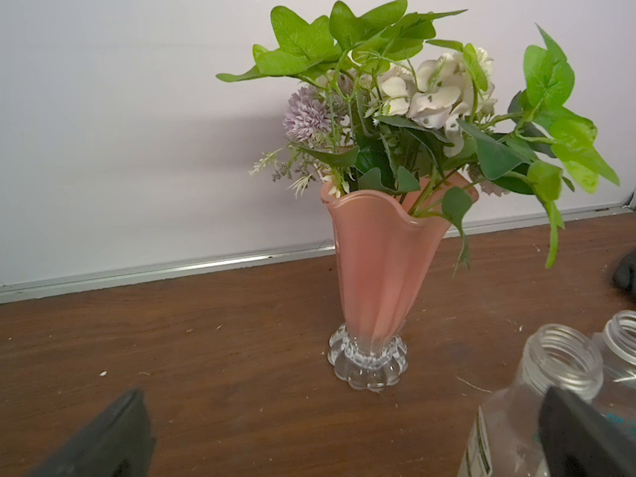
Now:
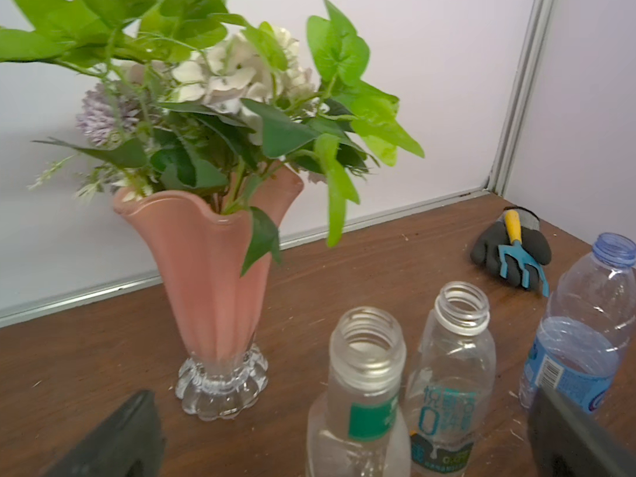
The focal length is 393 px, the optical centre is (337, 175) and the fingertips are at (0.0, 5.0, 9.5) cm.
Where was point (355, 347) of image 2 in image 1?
[547, 359]
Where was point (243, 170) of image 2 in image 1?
[435, 179]
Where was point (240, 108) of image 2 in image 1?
[444, 124]
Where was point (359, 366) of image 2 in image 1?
[556, 377]
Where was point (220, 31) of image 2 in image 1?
[419, 48]
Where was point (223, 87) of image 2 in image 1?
[431, 104]
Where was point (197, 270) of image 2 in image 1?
[376, 259]
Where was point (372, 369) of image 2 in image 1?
[570, 384]
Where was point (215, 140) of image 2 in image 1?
[415, 151]
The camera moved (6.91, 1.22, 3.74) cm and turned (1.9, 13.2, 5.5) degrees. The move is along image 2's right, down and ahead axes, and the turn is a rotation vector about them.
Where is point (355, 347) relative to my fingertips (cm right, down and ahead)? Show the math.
Match in image 1: (547, 359)
Lens distortion: small
Without the rotation = (547, 359) rotated by (-1.9, -13.2, -5.5) degrees = (459, 342)
Disparity in x = 459 − 355 = 104 px
Pixels from centre = 459 − 337 = 122 px
Depth = (focal length × move right − pixels from centre × move ahead) ÷ disparity = (393 × 6.91 − 122 × 3.74) ÷ 104 = (2715.63 − 456.28) ÷ 104 = 2259.35 ÷ 104 = 21.7 cm
Right of the camera ≈ 0.9 cm
Down from the camera ≈ 8.8 cm
Offset = (right, down, depth) − fingertips = (0.9, 8.8, 21.7) − (0.0, 5.0, 9.5) = (0.9, 3.8, 12.2) cm
Would closing now pinch that exact spot? no
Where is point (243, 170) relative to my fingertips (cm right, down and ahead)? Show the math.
Match in image 1: (435, 179)
Lens distortion: small
Without the rotation = (435, 179) rotated by (-1.9, -13.2, -5.5) degrees = (343, 187)
Disparity in x = 343 − 243 = 100 px
Pixels from centre = 343 − 337 = 6 px
Depth = (focal length × move right − pixels from centre × move ahead) ÷ disparity = (393 × 6.91 − 6 × 3.74) ÷ 100 = (2715.63 − 22.44) ÷ 100 = 2693.19 ÷ 100 = 26.9 cm
Right of the camera = (x − centre x) × depth ÷ focal length = (243 − 337) × 26.9 ÷ 393 = -6.4 cm
Down from the camera = (y − centre y) × depth ÷ focal length = (170 − 175) × 26.9 ÷ 393 = -0.3 cm
Offset = (right, down, depth) − fingertips = (-6.4, -0.3, 26.9) − (0.0, 5.0, 9.5) = (-6.4, -5.3, 17.4) cm
Would closing now pinch that exact spot? no
